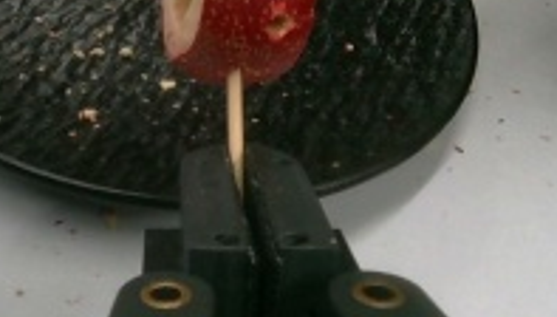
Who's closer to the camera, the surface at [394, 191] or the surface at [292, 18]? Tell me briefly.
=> The surface at [292, 18] is nearer.
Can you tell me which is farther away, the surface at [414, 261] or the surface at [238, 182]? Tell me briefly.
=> I'd go with the surface at [414, 261].
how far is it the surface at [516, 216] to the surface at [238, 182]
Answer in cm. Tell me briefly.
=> My estimate is 12.8 cm.
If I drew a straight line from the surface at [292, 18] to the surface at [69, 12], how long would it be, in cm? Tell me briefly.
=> 12.9 cm
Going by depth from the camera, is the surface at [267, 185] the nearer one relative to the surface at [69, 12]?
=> yes
